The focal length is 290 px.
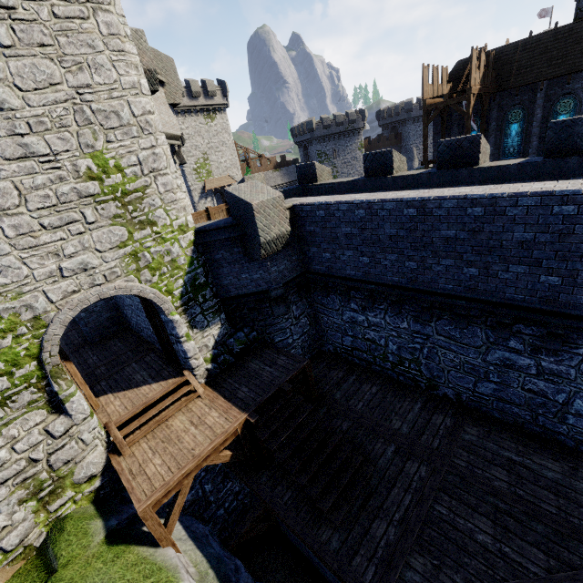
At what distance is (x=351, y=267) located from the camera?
984 cm

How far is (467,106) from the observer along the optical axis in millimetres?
20156

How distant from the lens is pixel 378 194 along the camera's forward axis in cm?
875

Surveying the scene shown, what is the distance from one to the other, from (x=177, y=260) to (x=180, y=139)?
9.00 metres

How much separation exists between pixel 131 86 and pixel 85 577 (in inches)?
452

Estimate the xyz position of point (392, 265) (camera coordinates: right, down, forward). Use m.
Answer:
(3.02, -0.78, 8.73)

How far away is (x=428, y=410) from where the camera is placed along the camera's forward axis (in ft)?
32.3

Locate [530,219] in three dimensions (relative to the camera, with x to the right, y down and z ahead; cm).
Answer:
(496, -150, 605)

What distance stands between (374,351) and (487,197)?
6.83m

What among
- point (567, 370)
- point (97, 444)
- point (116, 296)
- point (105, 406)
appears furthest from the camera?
point (116, 296)

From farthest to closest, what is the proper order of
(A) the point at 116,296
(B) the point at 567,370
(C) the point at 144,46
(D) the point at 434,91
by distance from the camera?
(D) the point at 434,91 → (A) the point at 116,296 → (C) the point at 144,46 → (B) the point at 567,370

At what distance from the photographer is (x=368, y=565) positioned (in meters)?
6.61

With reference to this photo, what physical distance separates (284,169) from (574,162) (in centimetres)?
4987

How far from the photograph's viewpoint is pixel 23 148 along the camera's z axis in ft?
20.5

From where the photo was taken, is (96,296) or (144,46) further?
(144,46)

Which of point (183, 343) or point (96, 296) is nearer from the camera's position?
point (96, 296)

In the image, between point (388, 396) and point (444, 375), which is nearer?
point (444, 375)

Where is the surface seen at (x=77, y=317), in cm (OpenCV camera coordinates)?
(-1032, 125, 1409)

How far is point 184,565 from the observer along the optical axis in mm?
7117

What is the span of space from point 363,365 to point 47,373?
10464 millimetres

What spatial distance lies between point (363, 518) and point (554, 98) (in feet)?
102

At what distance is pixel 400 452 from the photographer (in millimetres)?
8766

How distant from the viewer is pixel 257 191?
9188mm
